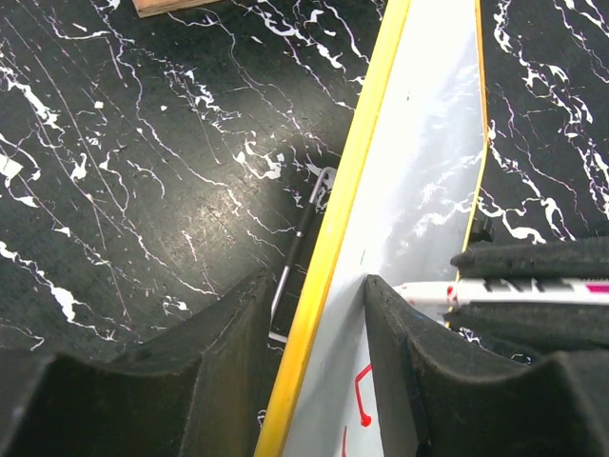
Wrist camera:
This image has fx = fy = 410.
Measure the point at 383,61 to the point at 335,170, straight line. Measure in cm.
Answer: 24.3
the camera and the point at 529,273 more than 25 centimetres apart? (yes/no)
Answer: no
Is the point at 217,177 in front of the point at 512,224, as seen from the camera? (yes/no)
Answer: yes
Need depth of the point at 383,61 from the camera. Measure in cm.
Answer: 12.5
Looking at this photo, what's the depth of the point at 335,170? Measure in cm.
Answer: 36.7
